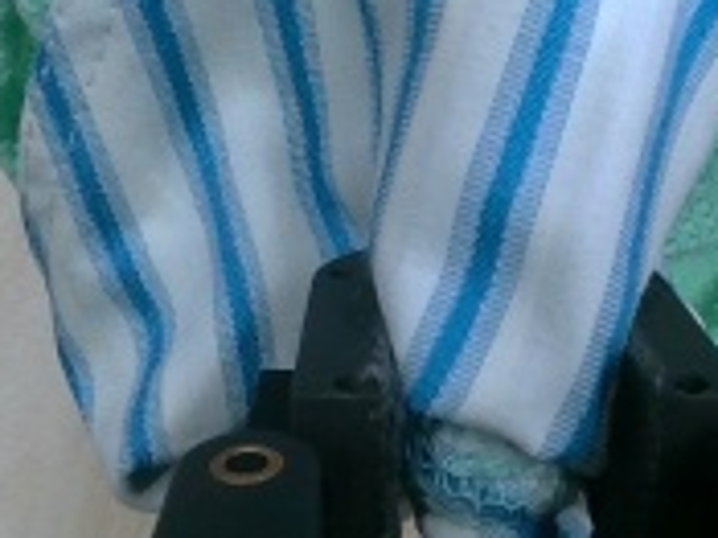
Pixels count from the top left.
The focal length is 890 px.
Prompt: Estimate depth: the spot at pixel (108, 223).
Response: Somewhere near 3.9 in.

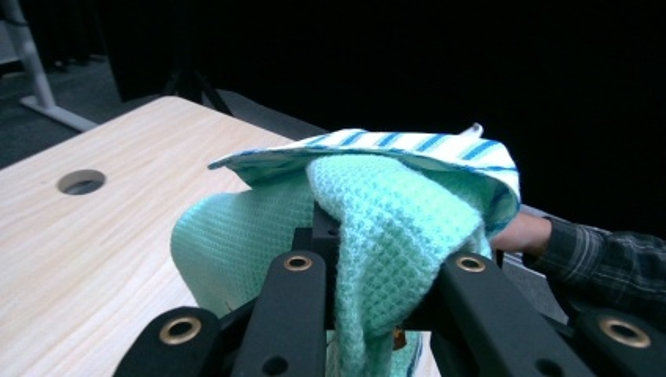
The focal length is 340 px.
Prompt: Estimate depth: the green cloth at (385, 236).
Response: Somewhere near 3.1 in.

